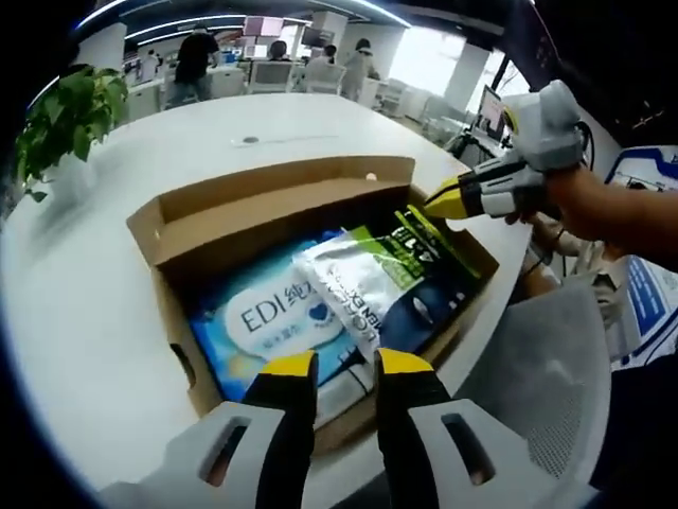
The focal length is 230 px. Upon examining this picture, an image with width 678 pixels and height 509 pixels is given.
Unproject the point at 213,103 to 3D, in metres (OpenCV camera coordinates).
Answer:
(-0.547, -0.610, 0.639)

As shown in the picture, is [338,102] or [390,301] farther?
[338,102]

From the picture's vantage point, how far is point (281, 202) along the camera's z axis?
27.7 centimetres

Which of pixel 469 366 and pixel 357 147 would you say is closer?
pixel 469 366

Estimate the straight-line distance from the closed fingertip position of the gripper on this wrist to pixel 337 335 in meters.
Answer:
0.054

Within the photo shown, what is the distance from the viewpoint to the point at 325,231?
21.9cm

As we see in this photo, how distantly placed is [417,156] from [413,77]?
4.982 meters

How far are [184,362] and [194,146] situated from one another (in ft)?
1.631

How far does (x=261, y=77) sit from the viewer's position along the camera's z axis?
1.698 m

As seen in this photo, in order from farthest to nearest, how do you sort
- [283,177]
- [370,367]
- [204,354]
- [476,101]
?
[476,101]
[283,177]
[370,367]
[204,354]

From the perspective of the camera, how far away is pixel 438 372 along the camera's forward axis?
0.679 ft

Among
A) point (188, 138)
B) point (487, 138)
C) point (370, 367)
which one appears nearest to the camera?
point (370, 367)

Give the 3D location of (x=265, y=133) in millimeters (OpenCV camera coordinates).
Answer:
(-210, -306, 488)

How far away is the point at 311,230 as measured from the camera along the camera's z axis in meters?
0.212

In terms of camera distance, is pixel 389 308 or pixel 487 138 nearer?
pixel 389 308

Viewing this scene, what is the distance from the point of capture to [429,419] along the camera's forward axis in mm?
51

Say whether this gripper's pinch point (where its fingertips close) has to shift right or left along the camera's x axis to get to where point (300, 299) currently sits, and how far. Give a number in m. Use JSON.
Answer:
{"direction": "left", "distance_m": 0.036}

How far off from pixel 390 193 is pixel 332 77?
10.248ft

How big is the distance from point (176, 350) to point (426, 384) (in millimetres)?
132

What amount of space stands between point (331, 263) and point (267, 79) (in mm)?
2579

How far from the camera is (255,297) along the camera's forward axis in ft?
0.566

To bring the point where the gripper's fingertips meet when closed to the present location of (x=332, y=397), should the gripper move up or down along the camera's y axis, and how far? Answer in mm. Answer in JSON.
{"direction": "down", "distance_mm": 62}

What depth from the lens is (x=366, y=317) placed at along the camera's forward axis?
16.2cm

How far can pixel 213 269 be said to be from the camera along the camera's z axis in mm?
159

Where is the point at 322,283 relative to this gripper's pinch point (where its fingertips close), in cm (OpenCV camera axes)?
(-1.7, -2.6, 4.9)

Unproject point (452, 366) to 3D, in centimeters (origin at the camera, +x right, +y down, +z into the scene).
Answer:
(12.3, 13.2, 21.5)

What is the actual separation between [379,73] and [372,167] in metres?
5.143
